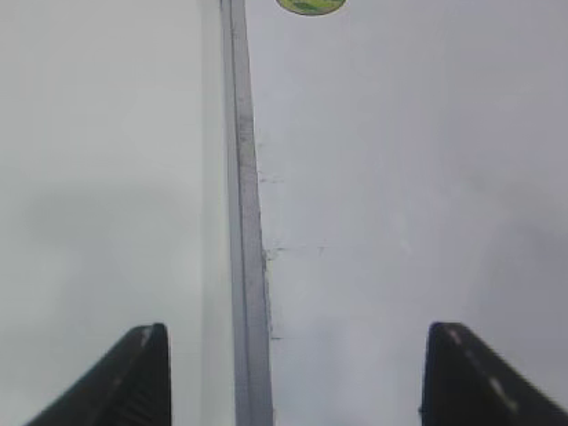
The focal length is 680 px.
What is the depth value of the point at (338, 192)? I'd say 38.8 centimeters.
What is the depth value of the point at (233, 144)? I'd say 41.2 centimeters.
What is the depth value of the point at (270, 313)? I'd say 34.0 centimeters.
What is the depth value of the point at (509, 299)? I'd say 34.6 centimeters.
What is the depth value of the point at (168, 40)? I'd say 47.2 centimeters.
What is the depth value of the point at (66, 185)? I'd say 39.2 centimeters.
